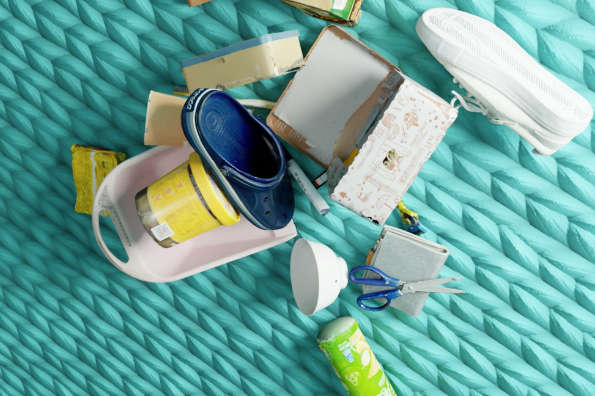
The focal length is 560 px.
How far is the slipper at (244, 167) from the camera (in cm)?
77.6
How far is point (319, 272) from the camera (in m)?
0.831
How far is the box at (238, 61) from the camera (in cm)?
78.0
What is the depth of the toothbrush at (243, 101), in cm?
86.2
